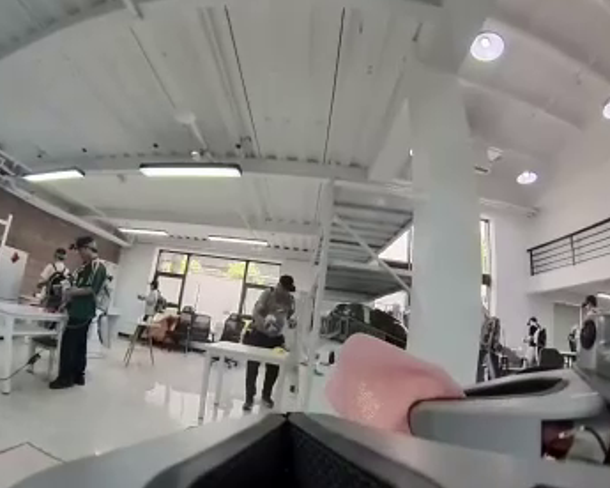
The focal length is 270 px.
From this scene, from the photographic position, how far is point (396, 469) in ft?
0.180

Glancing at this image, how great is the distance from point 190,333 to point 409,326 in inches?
173.95

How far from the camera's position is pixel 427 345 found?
3.236ft

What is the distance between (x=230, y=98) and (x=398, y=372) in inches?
101.85

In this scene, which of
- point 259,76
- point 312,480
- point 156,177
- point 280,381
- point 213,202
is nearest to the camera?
point 312,480

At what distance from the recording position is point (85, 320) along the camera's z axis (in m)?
2.200

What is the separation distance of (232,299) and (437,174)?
4088mm

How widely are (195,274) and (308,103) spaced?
359.6 centimetres

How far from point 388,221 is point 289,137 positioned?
1470 millimetres

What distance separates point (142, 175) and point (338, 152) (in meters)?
2.783

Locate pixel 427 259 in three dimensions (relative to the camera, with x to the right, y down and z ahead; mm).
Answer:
(544, 59, 1141)

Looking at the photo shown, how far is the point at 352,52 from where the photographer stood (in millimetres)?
1721

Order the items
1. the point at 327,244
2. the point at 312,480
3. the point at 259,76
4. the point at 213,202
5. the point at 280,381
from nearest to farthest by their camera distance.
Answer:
the point at 312,480
the point at 327,244
the point at 259,76
the point at 280,381
the point at 213,202

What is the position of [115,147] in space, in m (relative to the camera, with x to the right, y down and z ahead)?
(-2.331, -1.278, 2.832)

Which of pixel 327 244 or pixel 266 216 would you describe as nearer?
pixel 327 244

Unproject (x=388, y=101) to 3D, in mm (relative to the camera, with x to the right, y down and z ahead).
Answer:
(702, -1205, 2115)

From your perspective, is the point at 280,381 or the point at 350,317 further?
the point at 280,381

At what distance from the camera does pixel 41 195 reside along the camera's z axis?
354.8 cm

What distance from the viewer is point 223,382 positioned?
11.662ft

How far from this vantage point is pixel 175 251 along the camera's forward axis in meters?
4.642

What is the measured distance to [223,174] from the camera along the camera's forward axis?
2727 millimetres

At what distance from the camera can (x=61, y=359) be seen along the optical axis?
191.0cm
